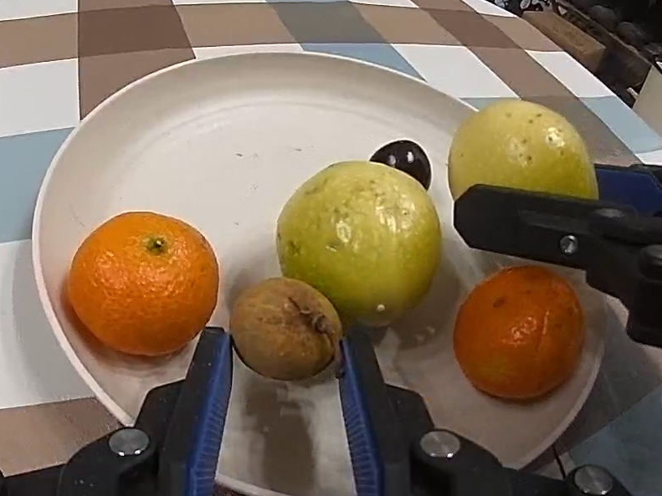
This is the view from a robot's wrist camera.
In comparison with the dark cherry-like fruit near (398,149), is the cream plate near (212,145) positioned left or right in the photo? left
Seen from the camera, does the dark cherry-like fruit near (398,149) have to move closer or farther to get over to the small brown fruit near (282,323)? closer
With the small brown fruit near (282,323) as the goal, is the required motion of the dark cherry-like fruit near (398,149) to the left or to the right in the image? left
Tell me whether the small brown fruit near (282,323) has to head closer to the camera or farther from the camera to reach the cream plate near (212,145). farther
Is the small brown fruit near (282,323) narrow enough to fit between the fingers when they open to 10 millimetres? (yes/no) no
